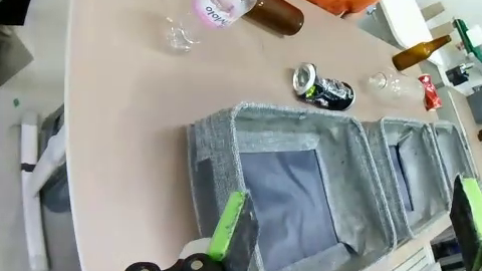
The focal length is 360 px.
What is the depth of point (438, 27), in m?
2.110
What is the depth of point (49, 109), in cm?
104.3
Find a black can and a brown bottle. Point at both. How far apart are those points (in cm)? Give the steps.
Black can: pixel (327, 93), depth ≈ 63.9 cm
Brown bottle: pixel (272, 11), depth ≈ 59.3 cm
Difference in the image plane ≈ 16.6 cm
Depth difference = 63.9 - 59.3 = 4.6 cm
Straight-line distance = √(difference in the image plane² + depth difference²) = √(16.6² + 4.6²) = 17.2 cm
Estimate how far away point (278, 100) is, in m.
0.581
